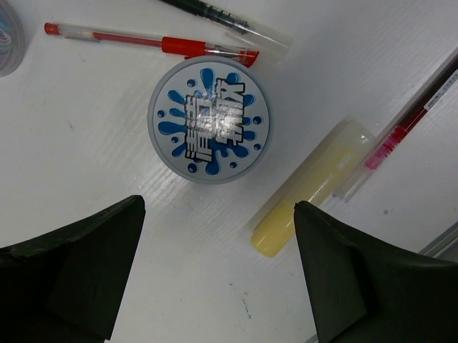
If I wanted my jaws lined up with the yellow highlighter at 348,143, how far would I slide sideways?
9.1 centimeters to the right

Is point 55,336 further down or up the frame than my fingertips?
down

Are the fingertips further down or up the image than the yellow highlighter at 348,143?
down

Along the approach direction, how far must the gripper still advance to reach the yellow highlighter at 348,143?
6.3 centimeters

